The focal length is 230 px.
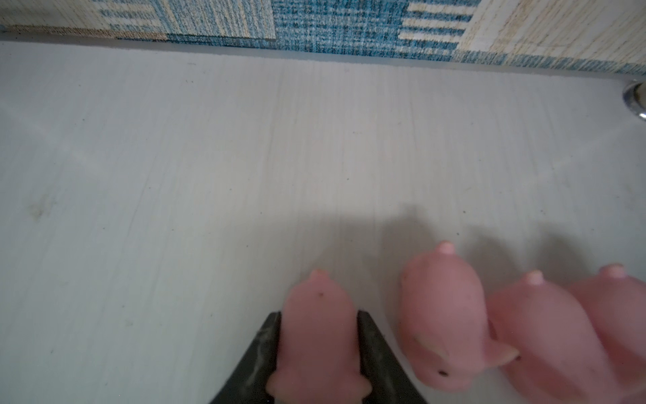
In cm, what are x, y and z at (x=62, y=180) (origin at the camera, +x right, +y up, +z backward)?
(-13.9, 0.9, -12.3)

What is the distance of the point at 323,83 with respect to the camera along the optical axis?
0.147 m

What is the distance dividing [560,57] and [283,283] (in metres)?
0.383

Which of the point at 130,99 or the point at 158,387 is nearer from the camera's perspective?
the point at 158,387

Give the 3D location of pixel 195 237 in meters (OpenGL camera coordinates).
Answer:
(-0.062, -0.018, -0.113)

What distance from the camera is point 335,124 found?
0.450 ft

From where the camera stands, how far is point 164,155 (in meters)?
0.129

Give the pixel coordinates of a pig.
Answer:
(318, 332)

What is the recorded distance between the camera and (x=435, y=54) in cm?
27.0

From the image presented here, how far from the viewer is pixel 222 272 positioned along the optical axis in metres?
0.108

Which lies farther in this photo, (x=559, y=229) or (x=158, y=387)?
(x=559, y=229)

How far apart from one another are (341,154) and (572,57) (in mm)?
334

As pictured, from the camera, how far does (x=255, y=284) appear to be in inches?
4.18

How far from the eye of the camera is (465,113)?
14.1cm

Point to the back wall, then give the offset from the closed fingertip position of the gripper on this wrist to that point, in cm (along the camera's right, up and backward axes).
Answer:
(349, 28), offset (3.4, 22.8, -15.8)

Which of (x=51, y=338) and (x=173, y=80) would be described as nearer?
(x=51, y=338)

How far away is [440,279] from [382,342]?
0.033m

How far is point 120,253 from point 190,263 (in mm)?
35

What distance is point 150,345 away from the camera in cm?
9.7
